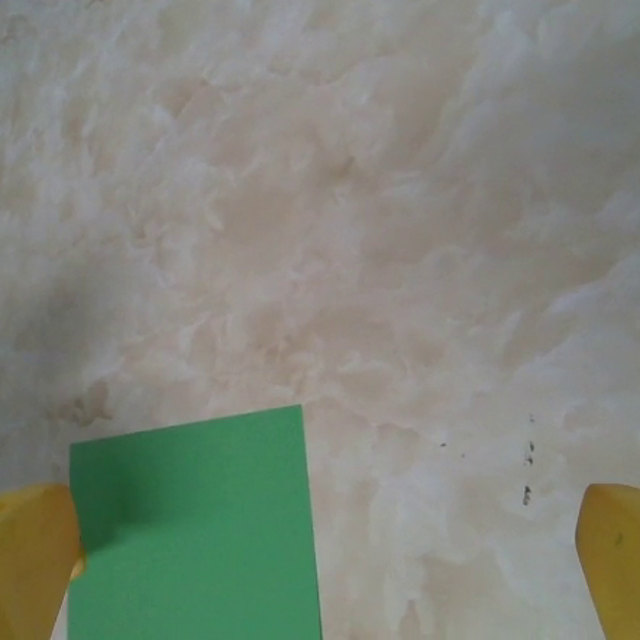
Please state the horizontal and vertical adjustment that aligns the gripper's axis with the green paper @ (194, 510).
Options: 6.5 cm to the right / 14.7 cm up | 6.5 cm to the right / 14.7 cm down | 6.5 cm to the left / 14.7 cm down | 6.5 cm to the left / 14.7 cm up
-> 6.5 cm to the left / 14.7 cm down
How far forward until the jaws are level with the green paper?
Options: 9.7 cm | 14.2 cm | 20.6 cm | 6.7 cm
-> 14.2 cm
